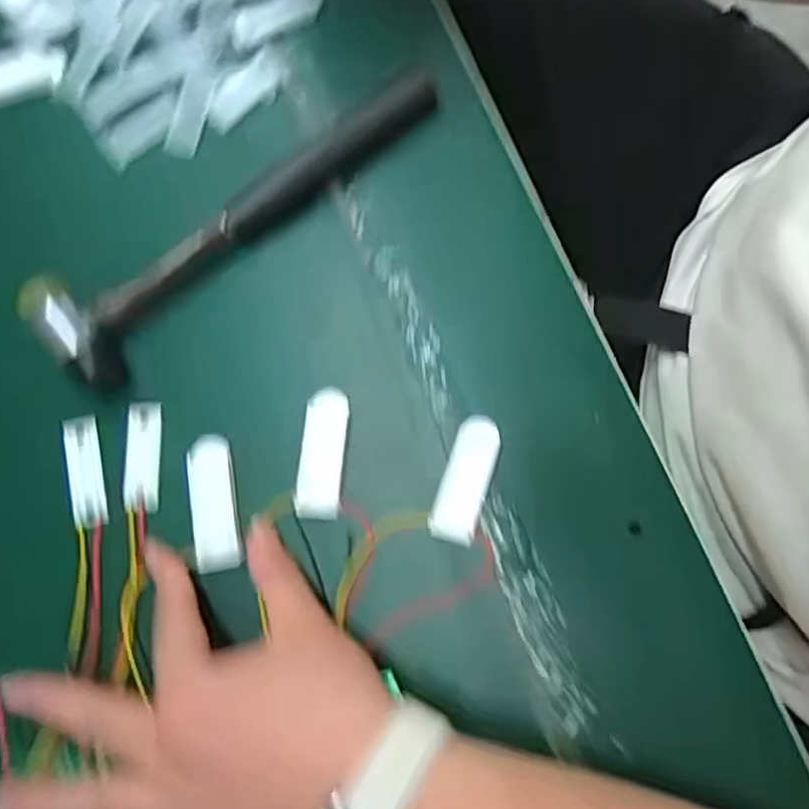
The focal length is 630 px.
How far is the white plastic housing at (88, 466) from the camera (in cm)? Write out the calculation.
Endpoints: (78, 418), (91, 529)
True span ≈ 5.5 cm
Span in pixels = √((91 - 78)² + (529 - 418)²) = 112 px
Distance from the camera = focal length · true span / span in pixels = 630 · 5.5 / 112 = 30.9 cm
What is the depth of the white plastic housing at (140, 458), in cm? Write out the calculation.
Endpoints: (145, 402), (139, 510)
True span ≈ 5.4 cm
Span in pixels = √((145 - 139)² + (510 - 402)²) = 108 px
Distance from the camera = focal length · true span / span in pixels = 630 · 5.4 / 108 = 31.5 cm
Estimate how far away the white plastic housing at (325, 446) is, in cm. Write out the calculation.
Endpoints: (328, 388), (315, 520)
True span ≈ 6.4 cm
Span in pixels = √((328 - 315)² + (520 - 388)²) = 133 px
Distance from the camera = focal length · true span / span in pixels = 630 · 6.4 / 133 = 30.3 cm
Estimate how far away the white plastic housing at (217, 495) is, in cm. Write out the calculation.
Endpoints: (204, 436), (221, 572)
True span ≈ 6.6 cm
Span in pixels = √((221 - 204)² + (572 - 436)²) = 137 px
Distance from the camera = focal length · true span / span in pixels = 630 · 6.6 / 137 = 30.4 cm
